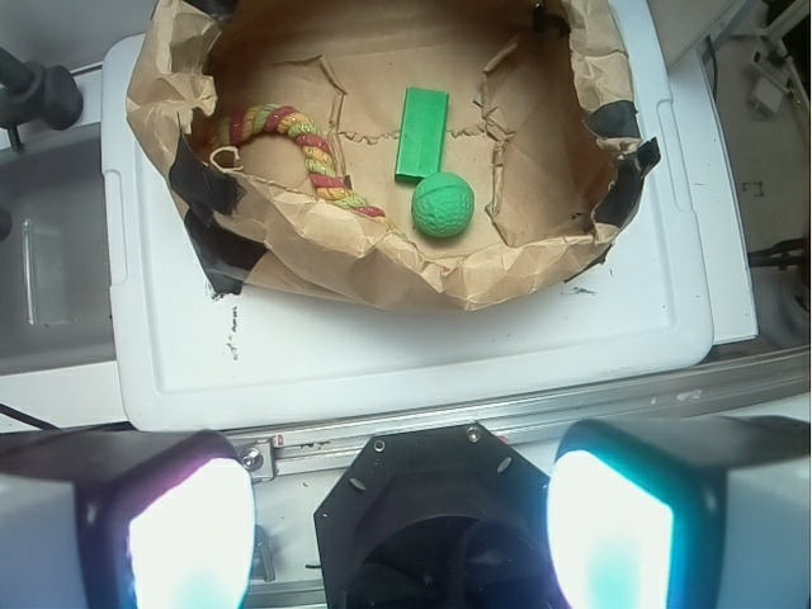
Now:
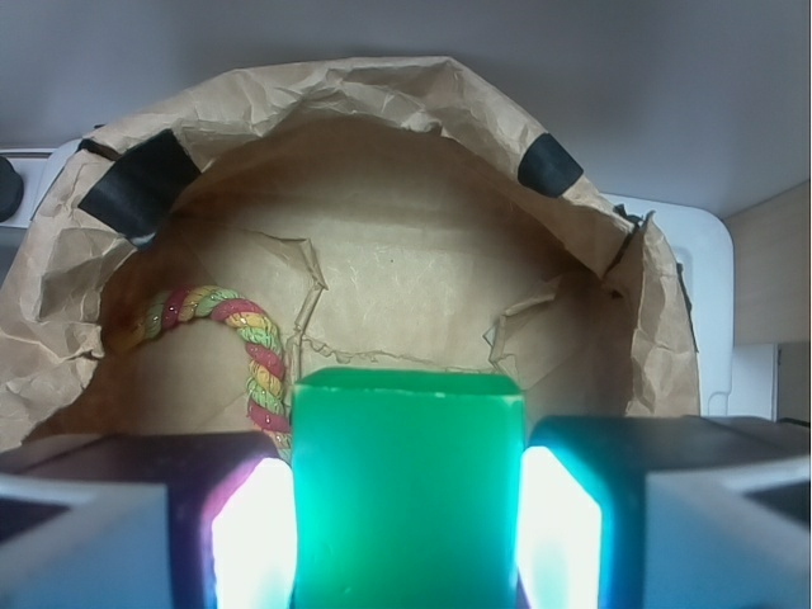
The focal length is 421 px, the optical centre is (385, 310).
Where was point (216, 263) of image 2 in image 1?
[258, 95]
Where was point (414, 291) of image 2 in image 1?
[412, 79]
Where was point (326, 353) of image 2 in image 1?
[358, 139]
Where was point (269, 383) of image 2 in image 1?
[323, 157]
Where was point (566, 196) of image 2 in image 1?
out of view
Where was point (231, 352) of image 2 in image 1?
[286, 154]
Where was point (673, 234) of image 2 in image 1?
out of view
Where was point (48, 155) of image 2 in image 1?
[100, 66]
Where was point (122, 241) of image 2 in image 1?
[212, 23]
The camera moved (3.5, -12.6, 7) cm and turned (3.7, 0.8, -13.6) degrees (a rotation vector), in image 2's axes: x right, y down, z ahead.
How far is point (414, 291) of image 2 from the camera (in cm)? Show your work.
Match in image 1: (412, 79)
Lens distortion: small
With the camera's turn undone = (412, 79) rotated by (-3.7, -0.8, 13.6) degrees = (454, 125)
Parallax in y = 125 - 291 = -166 px
Pixels from centre = 125 - 310 = -185 px
Depth = (focal length * move down - pixels from centre * move ahead) / parallax = (421 * (-12.6) - (-185) * 7) / (-166) = (-5304.6 - (-1295)) / (-166) = -4009.6 / (-166) = 24.2 cm
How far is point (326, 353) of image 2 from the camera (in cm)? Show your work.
Match in image 1: (358, 139)
Lens distortion: small
With the camera's turn undone = (358, 139) rotated by (-3.7, -0.8, 13.6) degrees = (390, 167)
Parallax in y = 167 - 353 = -186 px
Pixels from centre = 167 - 310 = -143 px
Depth = (focal length * move down - pixels from centre * move ahead) / parallax = (421 * (-12.6) - (-143) * 7) / (-186) = (-5304.6 - (-1001)) / (-186) = -4303.6 / (-186) = 23.1 cm
